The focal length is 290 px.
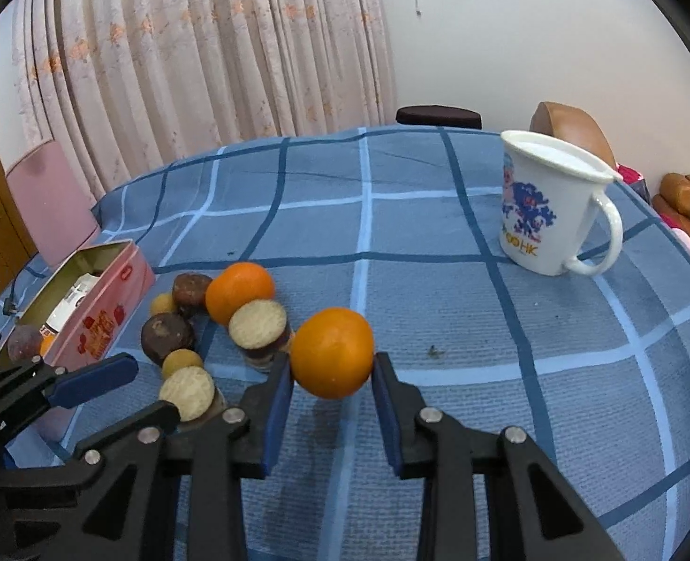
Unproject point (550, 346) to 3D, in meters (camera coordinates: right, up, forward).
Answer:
(0.129, -0.039, 0.142)

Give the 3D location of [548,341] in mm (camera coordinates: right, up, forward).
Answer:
(129, -37, 145)

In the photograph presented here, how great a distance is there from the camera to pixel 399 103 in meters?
2.101

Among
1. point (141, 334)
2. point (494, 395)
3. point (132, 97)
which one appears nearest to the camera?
point (494, 395)

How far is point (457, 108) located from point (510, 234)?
7.041 ft

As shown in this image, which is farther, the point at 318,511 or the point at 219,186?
the point at 219,186

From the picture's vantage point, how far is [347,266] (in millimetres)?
215

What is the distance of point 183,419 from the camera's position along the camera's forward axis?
107mm

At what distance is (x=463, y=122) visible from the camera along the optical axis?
1550mm

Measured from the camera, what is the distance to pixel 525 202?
6.66 inches

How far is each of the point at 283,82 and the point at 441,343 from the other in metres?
1.570

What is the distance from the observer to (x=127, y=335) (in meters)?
0.189

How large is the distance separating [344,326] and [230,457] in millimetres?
65

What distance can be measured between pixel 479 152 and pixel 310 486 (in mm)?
351

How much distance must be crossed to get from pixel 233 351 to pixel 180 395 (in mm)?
55

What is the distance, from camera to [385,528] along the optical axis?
0.086m

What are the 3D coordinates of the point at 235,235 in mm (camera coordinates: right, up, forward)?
(-111, 46, 276)

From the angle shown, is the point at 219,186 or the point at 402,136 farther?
the point at 219,186

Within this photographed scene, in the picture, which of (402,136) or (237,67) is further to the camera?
(237,67)

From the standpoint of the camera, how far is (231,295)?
0.164 m

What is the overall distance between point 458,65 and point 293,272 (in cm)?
240.7

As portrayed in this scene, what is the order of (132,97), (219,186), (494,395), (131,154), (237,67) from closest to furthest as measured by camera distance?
1. (494,395)
2. (219,186)
3. (132,97)
4. (131,154)
5. (237,67)

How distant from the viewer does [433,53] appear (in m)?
1.683
